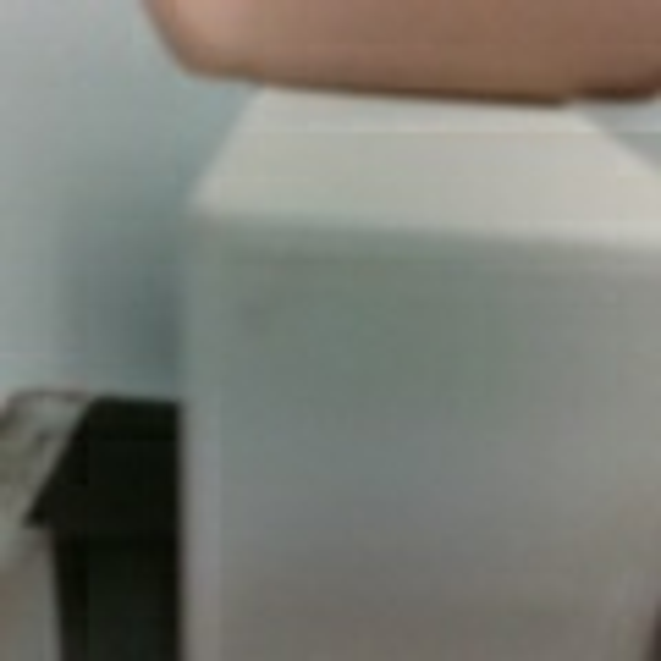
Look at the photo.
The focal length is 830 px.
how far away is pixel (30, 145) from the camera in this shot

Approximately 7.5 inches.

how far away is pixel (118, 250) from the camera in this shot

Approximately 7.8 inches.

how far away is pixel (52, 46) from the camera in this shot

Approximately 7.2 inches.

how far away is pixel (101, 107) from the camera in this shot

Approximately 7.4 inches.

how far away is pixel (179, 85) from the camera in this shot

Approximately 7.4 inches.

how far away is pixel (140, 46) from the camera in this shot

Approximately 7.2 inches.

